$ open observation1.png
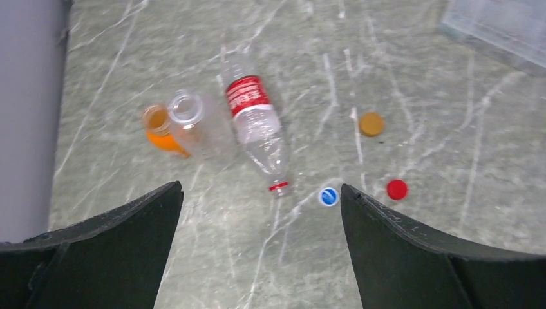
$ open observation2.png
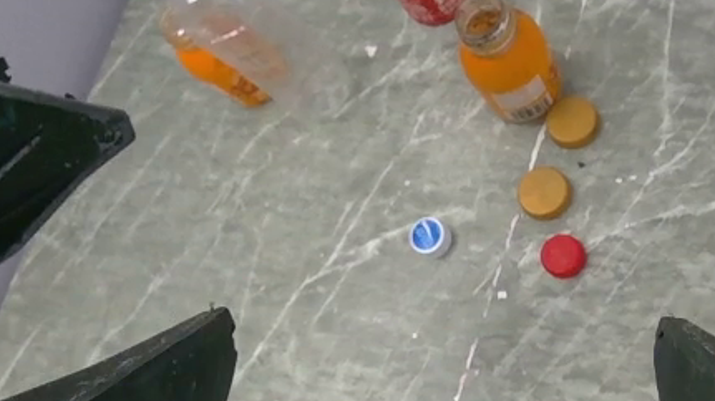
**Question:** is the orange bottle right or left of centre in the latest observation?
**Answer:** right

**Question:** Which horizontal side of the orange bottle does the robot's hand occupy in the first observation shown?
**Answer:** right

